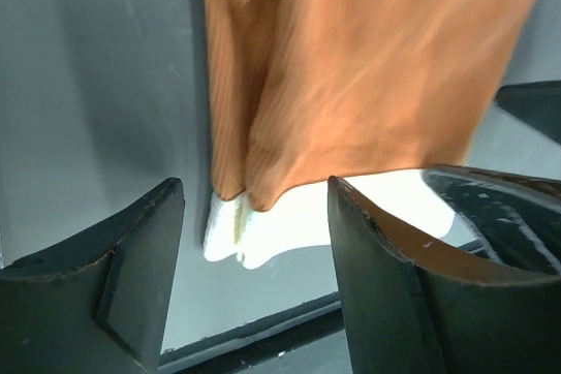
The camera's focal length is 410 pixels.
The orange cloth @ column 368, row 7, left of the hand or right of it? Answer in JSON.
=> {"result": "right"}
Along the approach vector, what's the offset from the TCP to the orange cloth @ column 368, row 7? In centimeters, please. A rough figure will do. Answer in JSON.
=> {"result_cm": 5}
